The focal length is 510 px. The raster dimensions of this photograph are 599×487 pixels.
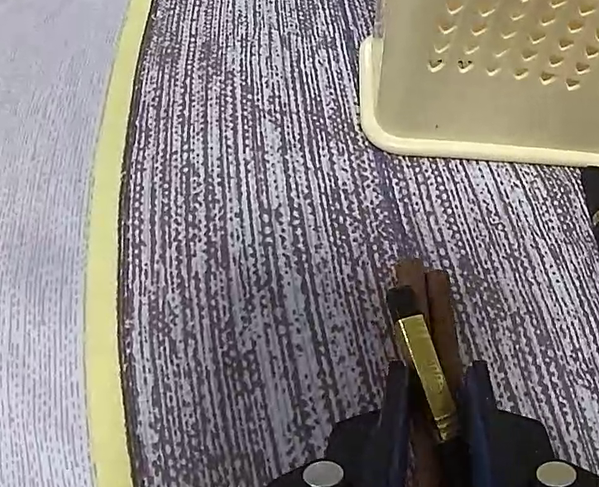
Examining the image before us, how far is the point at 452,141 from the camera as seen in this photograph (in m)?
0.16

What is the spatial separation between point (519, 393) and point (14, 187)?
6.91 inches

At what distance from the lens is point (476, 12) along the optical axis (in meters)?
0.12

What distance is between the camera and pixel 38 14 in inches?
8.17

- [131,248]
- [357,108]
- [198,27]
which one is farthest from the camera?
[198,27]

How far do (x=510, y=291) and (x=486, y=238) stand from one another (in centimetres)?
1.9

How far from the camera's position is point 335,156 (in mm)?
165

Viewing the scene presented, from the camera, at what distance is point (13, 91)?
18.2 centimetres

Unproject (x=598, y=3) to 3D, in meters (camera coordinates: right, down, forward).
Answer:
(0.074, -0.064, 0.106)

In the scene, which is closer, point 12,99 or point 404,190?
point 404,190

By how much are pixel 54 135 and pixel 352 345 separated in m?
0.13

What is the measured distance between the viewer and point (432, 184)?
160mm

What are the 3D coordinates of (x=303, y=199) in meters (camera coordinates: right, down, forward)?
(0.001, -0.013, 0.157)

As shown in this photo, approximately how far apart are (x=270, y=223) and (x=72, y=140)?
0.08 m

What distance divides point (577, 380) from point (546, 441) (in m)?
0.05

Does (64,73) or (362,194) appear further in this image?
(64,73)

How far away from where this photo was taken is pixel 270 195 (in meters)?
0.16

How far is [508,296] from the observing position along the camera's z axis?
5.51 inches

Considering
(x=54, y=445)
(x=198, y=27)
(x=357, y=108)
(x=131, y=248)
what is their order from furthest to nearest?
(x=198, y=27) → (x=357, y=108) → (x=131, y=248) → (x=54, y=445)

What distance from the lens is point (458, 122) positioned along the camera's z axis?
6.11 inches

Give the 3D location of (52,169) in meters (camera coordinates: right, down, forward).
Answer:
(-0.088, -0.025, 0.163)

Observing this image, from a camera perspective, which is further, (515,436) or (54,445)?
(54,445)

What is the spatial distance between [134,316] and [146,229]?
2.7 centimetres
